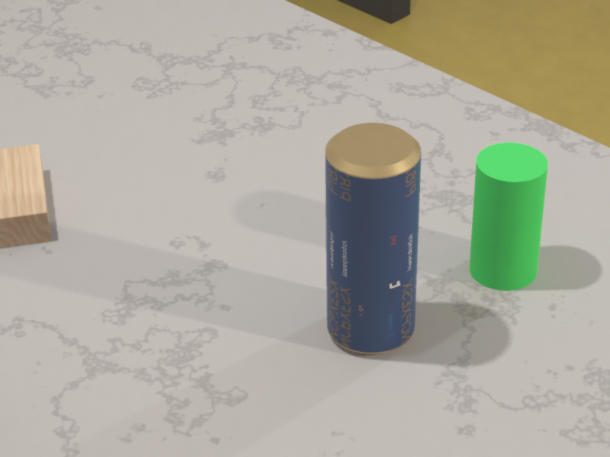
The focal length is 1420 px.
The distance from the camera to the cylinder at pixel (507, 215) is 858 mm.
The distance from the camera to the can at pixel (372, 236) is 789 mm.
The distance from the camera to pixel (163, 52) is 1145 mm.
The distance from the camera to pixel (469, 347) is 849 mm.
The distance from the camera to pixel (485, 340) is 854 mm.
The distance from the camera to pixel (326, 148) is 788 mm.
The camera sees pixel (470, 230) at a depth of 944 mm.
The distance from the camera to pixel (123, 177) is 1002 mm.
